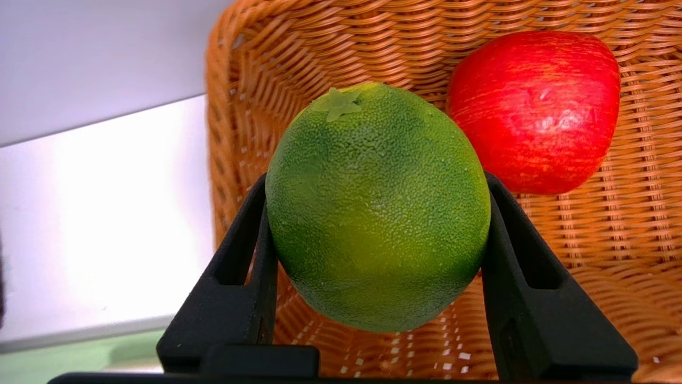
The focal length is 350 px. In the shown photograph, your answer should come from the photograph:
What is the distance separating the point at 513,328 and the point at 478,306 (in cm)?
12.0

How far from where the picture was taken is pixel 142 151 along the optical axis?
279 mm

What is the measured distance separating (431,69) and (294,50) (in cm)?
8.2

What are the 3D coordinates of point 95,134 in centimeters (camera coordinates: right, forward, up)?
(-20.9, 28.8, 5.0)

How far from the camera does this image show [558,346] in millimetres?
66

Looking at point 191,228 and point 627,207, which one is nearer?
point 627,207

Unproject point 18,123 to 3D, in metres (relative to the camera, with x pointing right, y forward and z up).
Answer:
(-0.264, 0.278, 0.057)

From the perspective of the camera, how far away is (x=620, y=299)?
0.578 ft

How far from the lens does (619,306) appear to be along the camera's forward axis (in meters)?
0.17

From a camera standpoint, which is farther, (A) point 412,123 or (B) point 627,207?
(B) point 627,207

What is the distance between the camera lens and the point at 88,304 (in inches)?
10.58

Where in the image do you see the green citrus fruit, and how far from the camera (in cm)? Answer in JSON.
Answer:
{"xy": [377, 205], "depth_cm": 8.0}

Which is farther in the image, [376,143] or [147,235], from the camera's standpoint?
[147,235]

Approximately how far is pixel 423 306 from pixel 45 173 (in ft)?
1.14

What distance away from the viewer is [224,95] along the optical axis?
0.538 feet

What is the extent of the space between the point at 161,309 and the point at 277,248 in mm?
212

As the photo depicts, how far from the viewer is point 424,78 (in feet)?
0.71

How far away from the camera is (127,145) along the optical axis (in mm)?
282
